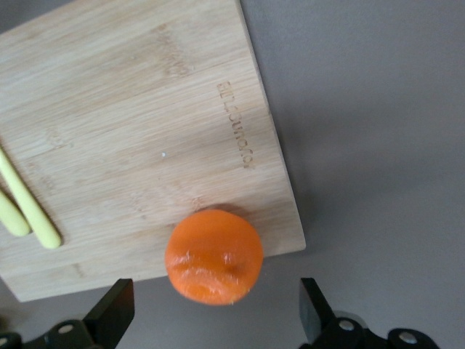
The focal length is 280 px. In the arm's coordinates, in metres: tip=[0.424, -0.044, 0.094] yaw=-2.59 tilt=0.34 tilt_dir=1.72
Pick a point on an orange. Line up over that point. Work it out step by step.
Orange: at (213, 254)
Where the gripper would land: (227, 245)
Gap right in the picture ≈ -0.008 m
Gap up in the picture ≈ -0.003 m
Picture right, in the arm's axes = (cos(yaw), sin(yaw)) = (cos(-2.59), sin(-2.59)) = (-0.852, -0.524)
Picture up, in the arm's axes = (-sin(yaw), cos(yaw)) = (0.524, -0.852)
Move = gap right * picture right + gap up * picture up = -0.008 * (-0.852, -0.524) + (-0.003) * (0.524, -0.852) = (0.005, 0.007) m
Goal = tip + move = (0.424, -0.044) + (0.005, 0.007) = (0.429, -0.037) m
Length of the move = sqrt(0.005^2 + 0.007^2) = 0.009 m
Lined up before the move (within 0.02 m)? 0.009 < 0.02, so yes
